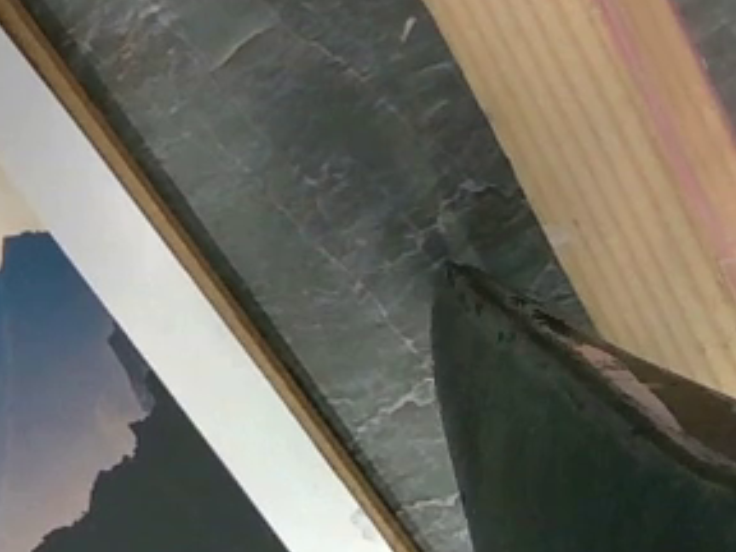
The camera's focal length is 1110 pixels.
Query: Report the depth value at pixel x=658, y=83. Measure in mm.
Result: 139 mm from the camera.
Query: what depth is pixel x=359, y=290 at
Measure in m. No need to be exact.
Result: It's 0.16 m away.
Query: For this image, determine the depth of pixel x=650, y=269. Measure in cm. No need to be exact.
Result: Close to 14 cm.
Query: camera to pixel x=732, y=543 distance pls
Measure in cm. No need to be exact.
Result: It's roughly 9 cm from the lens.
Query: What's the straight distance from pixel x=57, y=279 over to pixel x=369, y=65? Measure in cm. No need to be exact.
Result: It comes to 6 cm.
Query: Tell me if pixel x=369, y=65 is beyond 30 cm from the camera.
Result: No.
